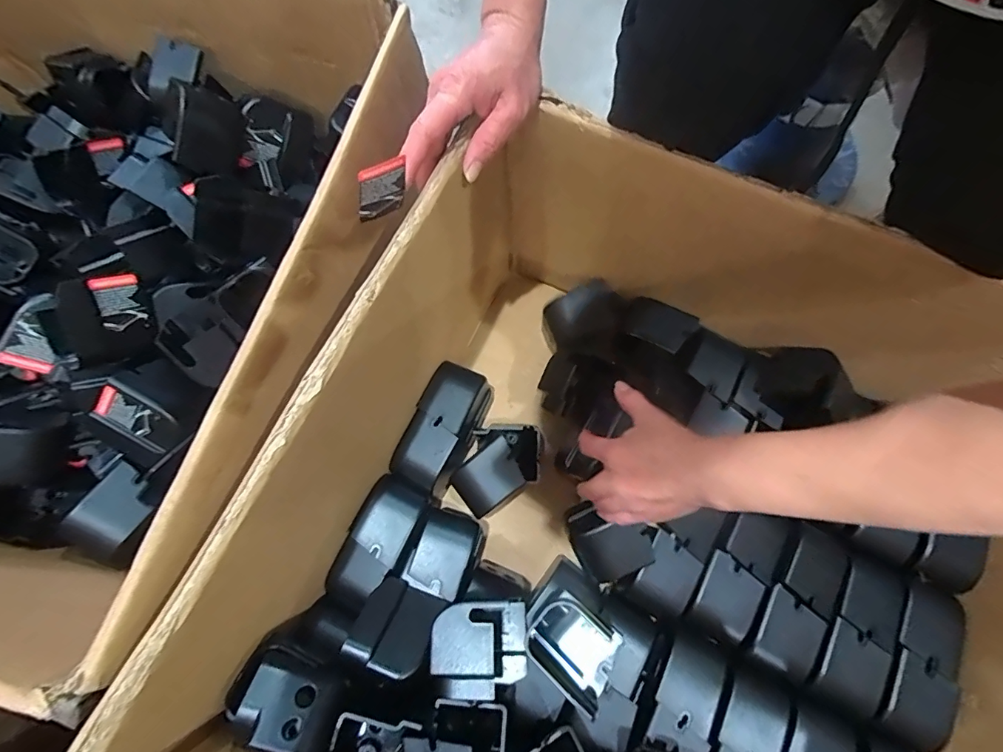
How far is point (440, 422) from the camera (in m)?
0.47
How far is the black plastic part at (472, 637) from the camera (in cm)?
38.8
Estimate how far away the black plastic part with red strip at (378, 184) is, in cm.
30.8
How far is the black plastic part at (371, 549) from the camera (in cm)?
45.2
